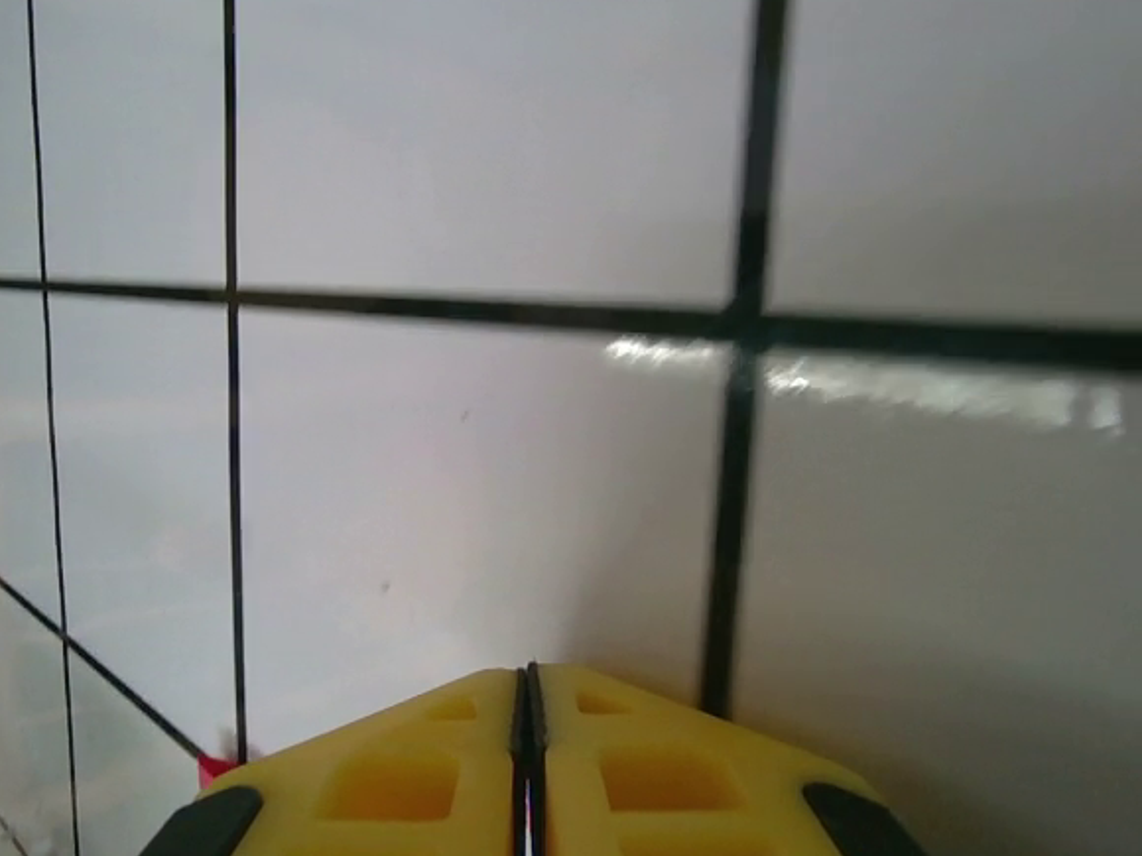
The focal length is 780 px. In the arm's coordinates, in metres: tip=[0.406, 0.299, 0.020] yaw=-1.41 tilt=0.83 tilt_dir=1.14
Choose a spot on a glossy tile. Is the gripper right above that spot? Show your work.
Glossy tile: pixel (483, 117)
Going straight down, the gripper lands at: (559, 691)
Gap right in the picture ≈ -0.007 m
Gap up in the picture ≈ 0.072 m
Picture right, in the arm's axes = (cos(yaw), sin(yaw)) = (cos(-1.41), sin(-1.41)) = (0.160, -0.987)
Picture up, in the arm's axes = (-sin(yaw), cos(yaw)) = (0.987, 0.160)
Move = gap right · picture right + gap up · picture up = -0.007 · (0.160, -0.987) + 0.072 · (0.987, 0.160) = (0.070, 0.018) m
Goal = tip + move = (0.406, 0.299) + (0.070, 0.018) = (0.476, 0.317) m
Distance to move = √(0.070² + 0.018²) = 0.072 m
Lined up (within 0.02 m)? 0.072 ≥ 0.02, so no
